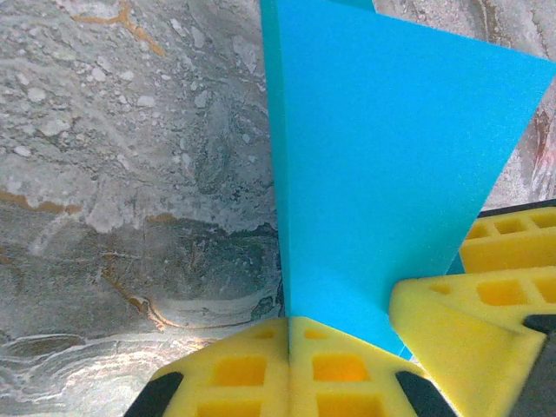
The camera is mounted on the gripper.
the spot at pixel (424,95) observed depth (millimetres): 78
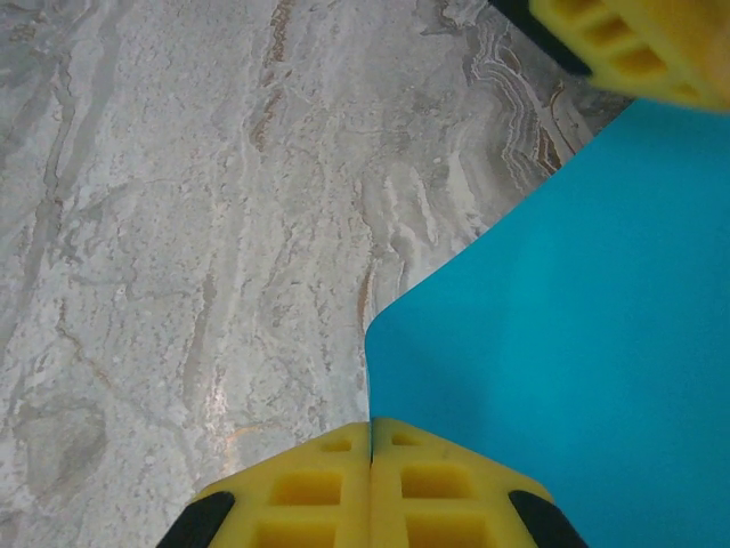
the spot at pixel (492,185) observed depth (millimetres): 154
